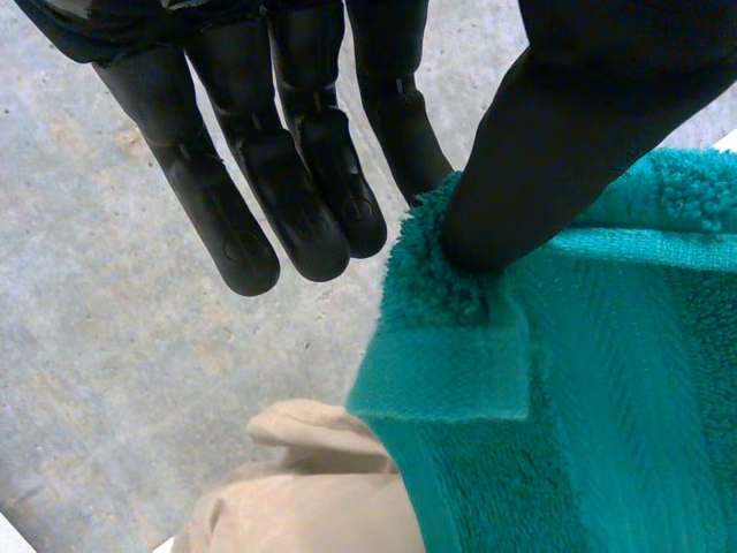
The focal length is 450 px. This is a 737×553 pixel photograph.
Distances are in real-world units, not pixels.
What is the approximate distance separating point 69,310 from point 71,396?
0.10m

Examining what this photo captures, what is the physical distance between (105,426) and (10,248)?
21.7 centimetres

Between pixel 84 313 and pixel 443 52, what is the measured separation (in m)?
0.54

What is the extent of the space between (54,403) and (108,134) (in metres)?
0.30

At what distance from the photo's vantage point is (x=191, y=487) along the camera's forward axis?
53.5 centimetres

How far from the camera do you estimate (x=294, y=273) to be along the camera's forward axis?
555mm

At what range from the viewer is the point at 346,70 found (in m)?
0.56

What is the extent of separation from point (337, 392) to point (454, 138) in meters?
0.37

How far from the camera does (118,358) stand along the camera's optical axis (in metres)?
0.51

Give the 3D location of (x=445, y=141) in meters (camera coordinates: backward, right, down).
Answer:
(-0.601, 0.100, -0.185)

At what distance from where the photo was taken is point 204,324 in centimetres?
52.8

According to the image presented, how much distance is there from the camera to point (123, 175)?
1.625 ft

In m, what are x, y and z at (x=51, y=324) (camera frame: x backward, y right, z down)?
(-0.484, -0.344, 0.048)

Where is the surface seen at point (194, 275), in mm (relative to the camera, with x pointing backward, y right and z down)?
(-522, -203, -5)

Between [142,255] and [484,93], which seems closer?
[142,255]

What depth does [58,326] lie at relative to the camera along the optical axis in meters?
0.49

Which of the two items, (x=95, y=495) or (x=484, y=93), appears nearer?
(x=95, y=495)

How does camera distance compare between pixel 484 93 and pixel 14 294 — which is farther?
pixel 484 93

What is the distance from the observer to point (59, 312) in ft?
1.59

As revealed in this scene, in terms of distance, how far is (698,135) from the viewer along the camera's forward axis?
2.391 ft

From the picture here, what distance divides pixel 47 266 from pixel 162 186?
0.483 feet
